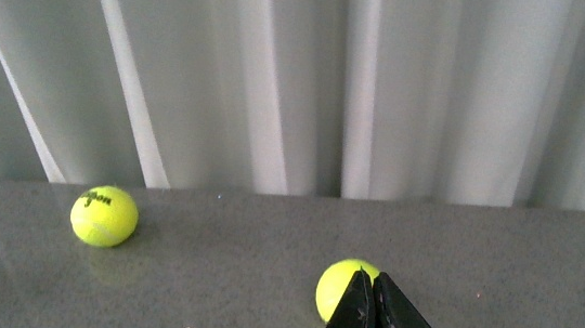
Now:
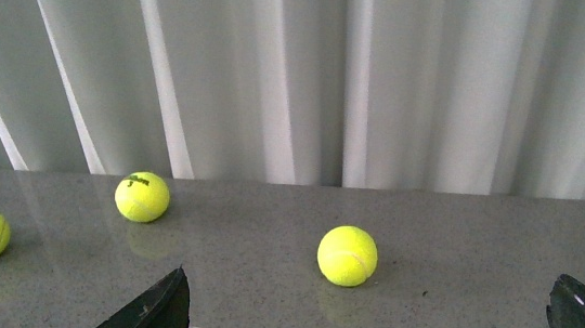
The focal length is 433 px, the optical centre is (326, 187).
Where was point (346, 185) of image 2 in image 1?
[346, 195]
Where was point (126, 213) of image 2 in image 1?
[84, 238]
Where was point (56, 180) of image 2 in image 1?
[8, 190]
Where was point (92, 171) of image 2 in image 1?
[50, 179]
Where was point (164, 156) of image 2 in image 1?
[134, 161]
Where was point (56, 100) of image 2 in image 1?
[2, 97]
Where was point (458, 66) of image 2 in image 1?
[482, 59]
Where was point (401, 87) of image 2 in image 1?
[413, 83]
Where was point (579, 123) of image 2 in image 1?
out of view
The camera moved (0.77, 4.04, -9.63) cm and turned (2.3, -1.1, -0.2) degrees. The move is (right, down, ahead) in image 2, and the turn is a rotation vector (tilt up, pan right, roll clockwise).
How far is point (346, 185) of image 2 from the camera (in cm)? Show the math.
In image 1: (346, 195)
Lens distortion: small
Corrected for the turn = (346, 195) rotated by (-2.3, 1.1, 0.2) degrees = (354, 213)
Shift in y = 213 - 185 = 28 px
Pixels from centre = 213 - 187 = 26 px
Depth = (focal length * move down - pixels from centre * move ahead) / shift = (433 * 4.04 - 26 * (-9.63)) / 28 = (1749.32 - (-250.38)) / 28 = 1999.7 / 28 = 71.4 cm
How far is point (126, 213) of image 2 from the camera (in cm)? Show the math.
In image 1: (84, 238)
Lens distortion: small
Corrected for the turn = (84, 238) rotated by (-2.3, 1.1, 0.2) degrees = (93, 254)
Shift in y = 254 - 213 = 41 px
Pixels from centre = 254 - 187 = 67 px
Depth = (focal length * move down - pixels from centre * move ahead) / shift = (433 * 4.04 - 67 * (-9.63)) / 41 = (1749.32 - (-645.21)) / 41 = 2394.53 / 41 = 58.4 cm
